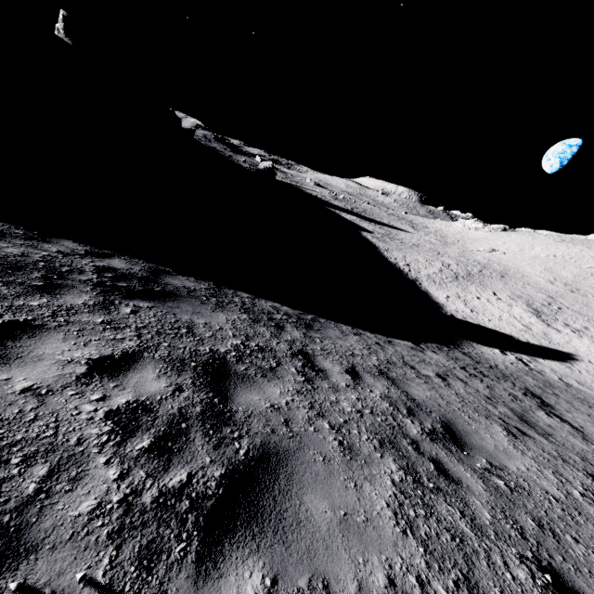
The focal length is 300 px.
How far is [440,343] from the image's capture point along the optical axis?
590 inches

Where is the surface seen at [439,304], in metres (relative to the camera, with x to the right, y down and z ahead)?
(12.52, 0.69, 26.11)

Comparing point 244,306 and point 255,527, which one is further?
point 244,306

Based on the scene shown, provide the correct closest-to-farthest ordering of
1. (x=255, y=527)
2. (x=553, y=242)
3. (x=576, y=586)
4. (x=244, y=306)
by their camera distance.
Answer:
(x=255, y=527)
(x=576, y=586)
(x=244, y=306)
(x=553, y=242)

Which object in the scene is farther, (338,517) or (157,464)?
(338,517)

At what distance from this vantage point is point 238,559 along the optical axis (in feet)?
6.01

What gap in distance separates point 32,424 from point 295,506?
6.77 feet

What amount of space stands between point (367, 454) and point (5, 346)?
12.7 feet

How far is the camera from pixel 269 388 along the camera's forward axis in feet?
13.1

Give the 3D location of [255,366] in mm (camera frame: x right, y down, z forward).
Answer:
(-620, 1038, 4457)

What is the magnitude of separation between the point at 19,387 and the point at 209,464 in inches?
65.7

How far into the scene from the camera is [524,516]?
11.6 ft

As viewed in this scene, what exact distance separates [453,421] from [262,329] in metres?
4.06

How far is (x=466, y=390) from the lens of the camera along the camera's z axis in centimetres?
831

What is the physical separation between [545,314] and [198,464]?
119ft

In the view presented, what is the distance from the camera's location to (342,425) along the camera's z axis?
3822 millimetres

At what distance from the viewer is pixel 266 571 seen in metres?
1.83

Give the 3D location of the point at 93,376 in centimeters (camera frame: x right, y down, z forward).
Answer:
(-196, 76, 286)

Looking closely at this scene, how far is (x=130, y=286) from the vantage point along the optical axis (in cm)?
539

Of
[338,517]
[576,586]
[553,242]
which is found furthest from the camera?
[553,242]

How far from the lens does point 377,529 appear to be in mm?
2473

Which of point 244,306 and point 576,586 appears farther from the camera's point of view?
point 244,306

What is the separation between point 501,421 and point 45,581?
7.95 m
